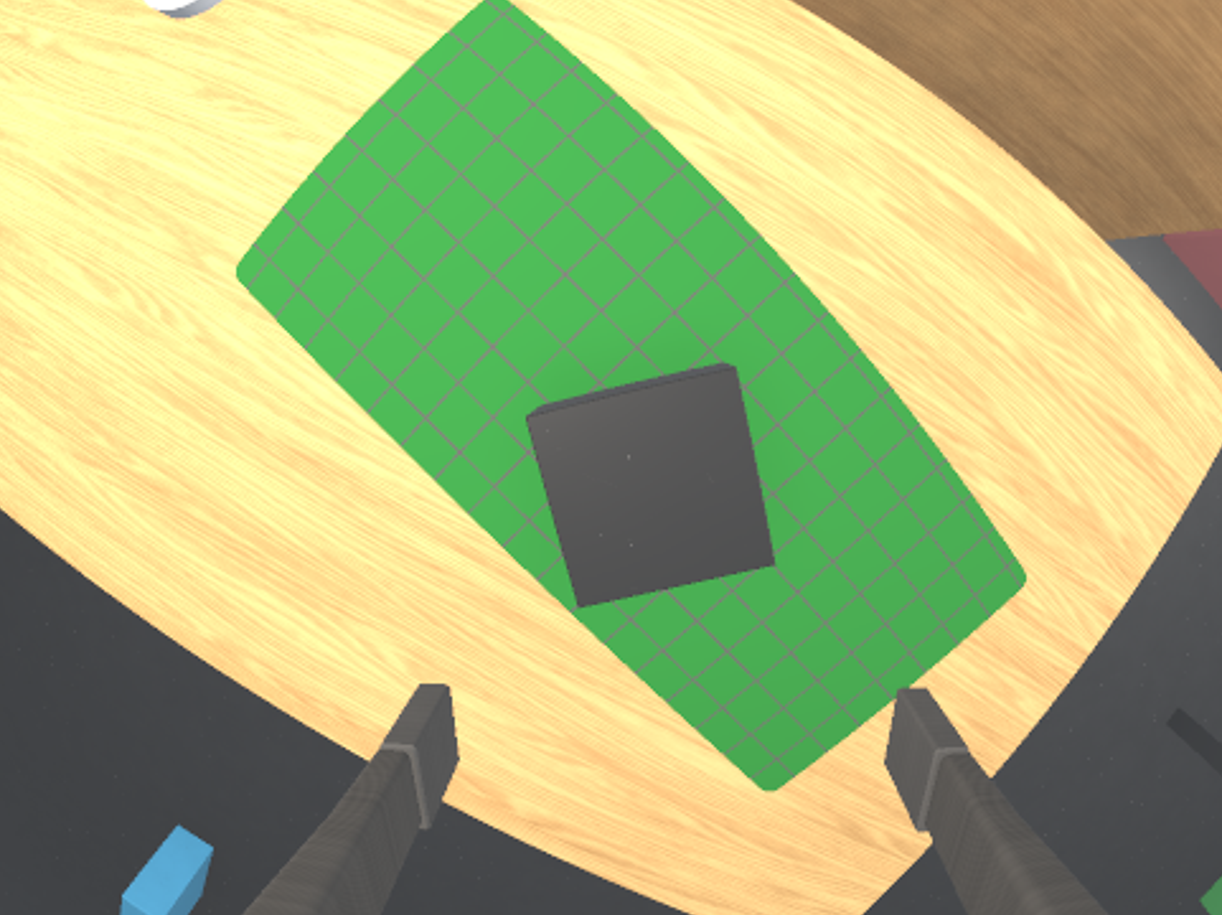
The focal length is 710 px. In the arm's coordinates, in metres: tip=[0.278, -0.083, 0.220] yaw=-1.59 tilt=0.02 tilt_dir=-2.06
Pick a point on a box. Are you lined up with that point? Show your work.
Box: pixel (654, 484)
Spot straight below the gripper: (655, 478)
Gap right in the image ≈ -0.001 m
Gap up in the image ≈ -0.003 m
Image right, in the arm's axes = (cos(yaw), sin(yaw)) = (cos(-1.59), sin(-1.59)) = (-0.019, -1.000)
Image up, in the arm's axes = (-sin(yaw), cos(yaw)) = (1.000, -0.019)
Move = gap right · image right + gap up · image up = -0.001 · (-0.019, -1.000) + (-0.003) · (1.000, -0.019) = (-0.003, 0.001) m
New position = tip + move = (0.278, -0.083) + (-0.003, 0.001) = (0.275, -0.082) m
Length of the move = √((-0.003)² + 0.001²) = 0.003 m
Lined up (within 0.02 m)? 0.003 < 0.02, so yes
